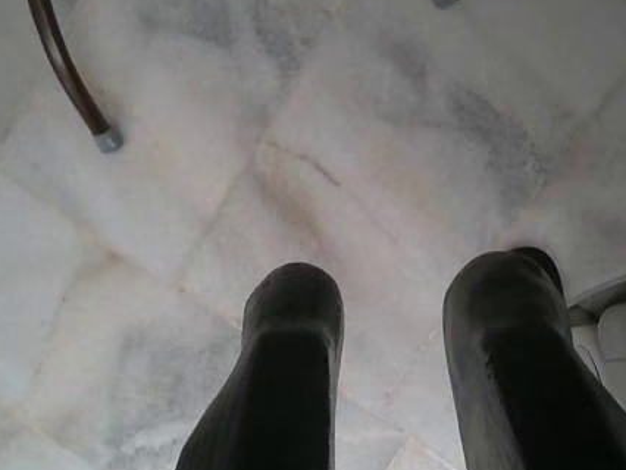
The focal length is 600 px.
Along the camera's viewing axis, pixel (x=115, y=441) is 69.6 cm out.
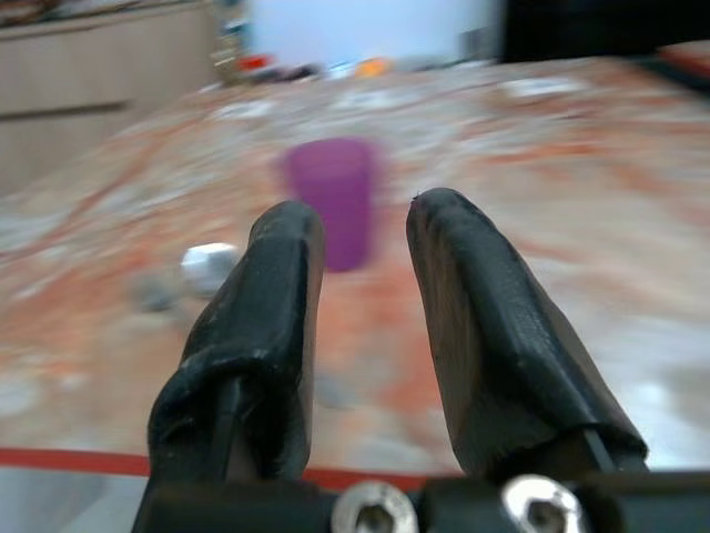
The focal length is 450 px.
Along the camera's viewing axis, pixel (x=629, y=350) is 23.4 cm out.
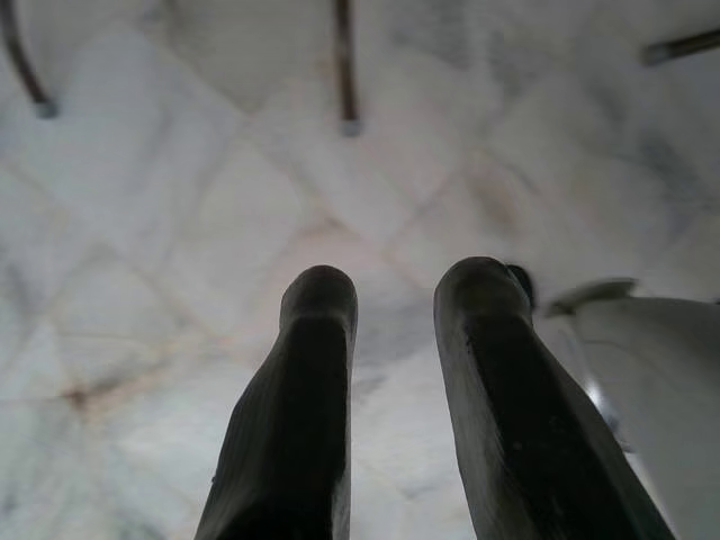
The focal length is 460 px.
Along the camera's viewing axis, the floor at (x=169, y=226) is 63.7 cm out.
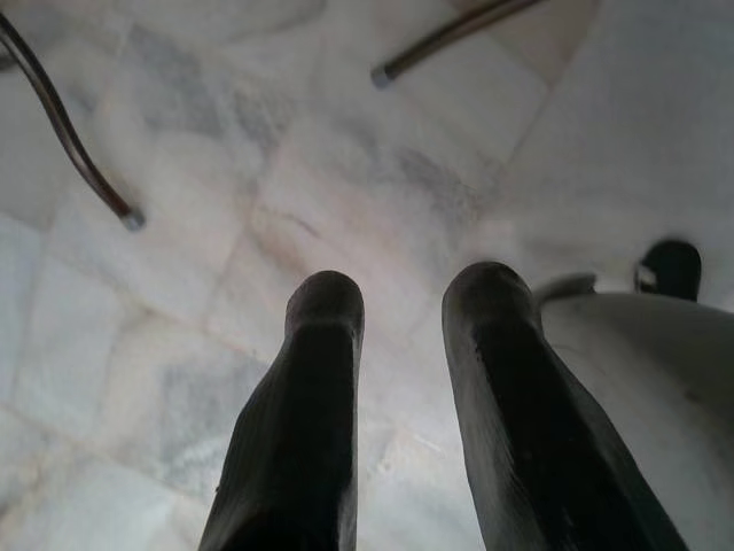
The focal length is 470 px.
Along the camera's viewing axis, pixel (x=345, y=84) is 59.6 cm out.
